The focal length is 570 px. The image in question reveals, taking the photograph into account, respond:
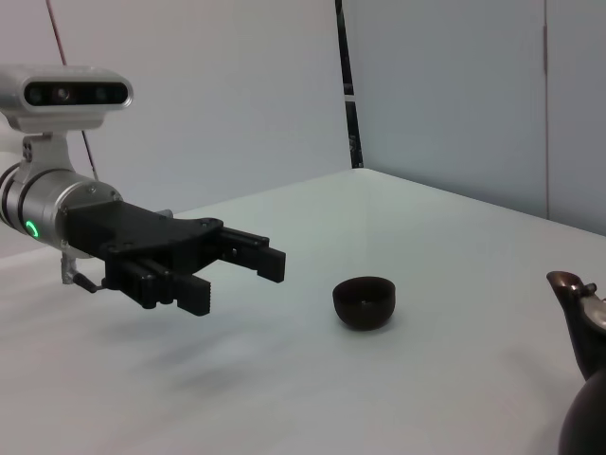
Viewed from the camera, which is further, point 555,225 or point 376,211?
point 376,211

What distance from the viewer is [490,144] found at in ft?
2.30

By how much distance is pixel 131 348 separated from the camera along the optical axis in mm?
486

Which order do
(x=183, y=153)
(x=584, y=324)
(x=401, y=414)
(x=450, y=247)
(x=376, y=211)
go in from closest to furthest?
(x=584, y=324) < (x=401, y=414) < (x=450, y=247) < (x=376, y=211) < (x=183, y=153)

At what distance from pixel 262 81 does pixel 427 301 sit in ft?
1.62

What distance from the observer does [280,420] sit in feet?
1.21

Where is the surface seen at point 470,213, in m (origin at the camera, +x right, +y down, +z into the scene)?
(0.192, -0.018, 0.687)

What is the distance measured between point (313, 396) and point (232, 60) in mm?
579

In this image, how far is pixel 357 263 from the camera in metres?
0.59

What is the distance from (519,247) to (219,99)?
1.568ft

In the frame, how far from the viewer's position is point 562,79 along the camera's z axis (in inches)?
22.89

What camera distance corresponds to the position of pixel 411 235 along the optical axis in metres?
0.65

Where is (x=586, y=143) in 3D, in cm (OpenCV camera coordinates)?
(27.7, -8.5, 57.8)

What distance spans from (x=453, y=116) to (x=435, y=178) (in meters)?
0.11

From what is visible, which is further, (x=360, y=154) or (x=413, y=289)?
(x=360, y=154)

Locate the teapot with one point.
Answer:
(598, 408)

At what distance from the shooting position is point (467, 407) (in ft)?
1.18

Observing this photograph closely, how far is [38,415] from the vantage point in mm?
411
